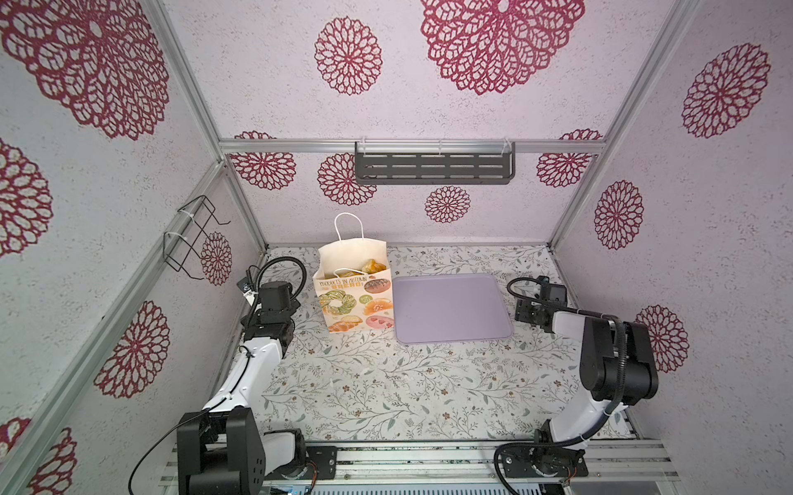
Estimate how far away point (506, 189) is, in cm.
110.1
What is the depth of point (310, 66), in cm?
79.7
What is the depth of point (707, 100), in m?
0.67
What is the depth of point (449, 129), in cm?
92.6
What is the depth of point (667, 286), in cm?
77.6
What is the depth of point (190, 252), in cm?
78.0
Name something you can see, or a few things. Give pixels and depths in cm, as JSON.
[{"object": "knotted golden bun", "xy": [371, 267], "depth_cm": 90.1}, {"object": "printed white paper bag", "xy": [354, 285], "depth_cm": 83.1}]
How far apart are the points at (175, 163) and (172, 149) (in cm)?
3.2
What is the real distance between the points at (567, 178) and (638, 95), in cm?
28.7
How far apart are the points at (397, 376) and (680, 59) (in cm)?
106.9
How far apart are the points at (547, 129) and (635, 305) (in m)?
0.57
